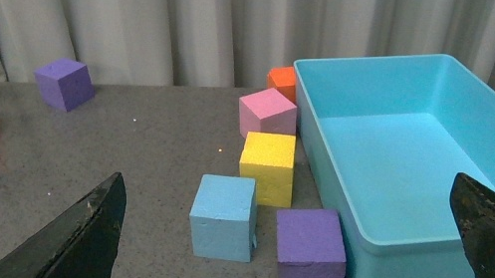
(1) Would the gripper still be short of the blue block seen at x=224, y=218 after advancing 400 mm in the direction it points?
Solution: no
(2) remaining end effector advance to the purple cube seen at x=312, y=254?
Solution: 148 mm from the fingertips.
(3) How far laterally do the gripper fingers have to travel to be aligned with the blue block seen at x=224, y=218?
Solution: About 30 mm to the left.
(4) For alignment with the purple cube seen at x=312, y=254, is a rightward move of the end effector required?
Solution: yes
